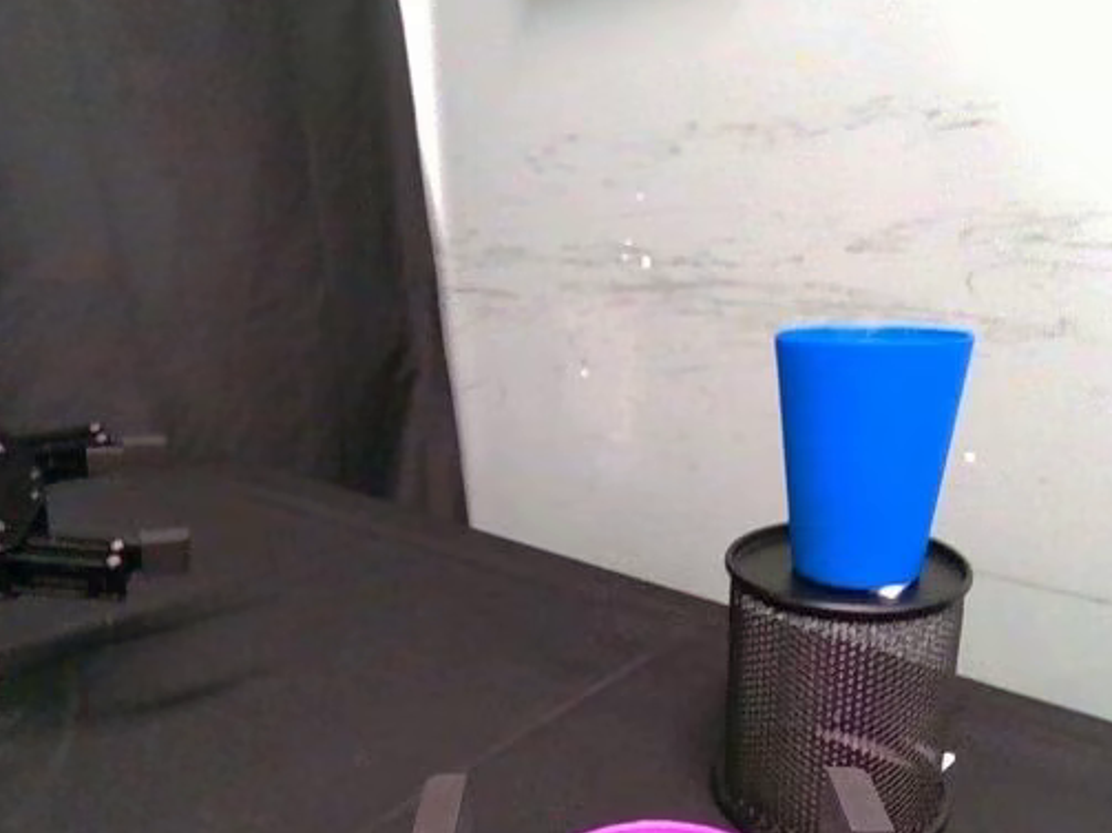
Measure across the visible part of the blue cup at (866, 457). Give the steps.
Physical span ≈ 4.9 cm
Opposite edges: (785, 457), (945, 457)
Apparent span = 945 - 785 = 160 px
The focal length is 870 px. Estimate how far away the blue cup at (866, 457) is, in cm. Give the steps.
Distance = focal length · physical span / apparent span = 870 · 4.9 / 160 = 26.6 cm
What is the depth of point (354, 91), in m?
0.896
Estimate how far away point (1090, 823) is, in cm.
31.8
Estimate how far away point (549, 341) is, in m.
0.948
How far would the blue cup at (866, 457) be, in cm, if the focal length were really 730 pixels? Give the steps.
Distance = focal length · physical span / apparent span = 730 · 4.9 / 160 = 22.4 cm
